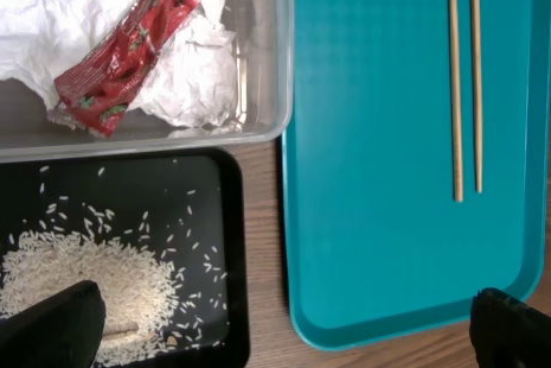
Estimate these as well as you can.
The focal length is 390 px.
sideways move to the red wrapper ... Left by 118 mm
forward TCP travel left to the teal tray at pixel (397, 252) ... 239 mm
the teal tray left or right of hand ... Right
forward reach from fingertips to the red wrapper ... 166 mm
the red wrapper offset above or below gripper aim (wrist camera) ... Up by 12 mm
